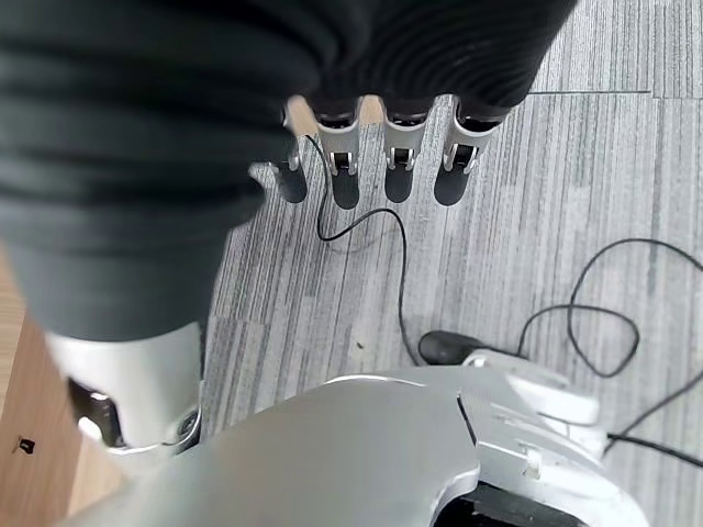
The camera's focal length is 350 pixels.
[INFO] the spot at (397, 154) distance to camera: 16.5 centimeters
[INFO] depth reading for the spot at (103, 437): 6.9 centimeters
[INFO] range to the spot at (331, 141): 14.9 centimeters
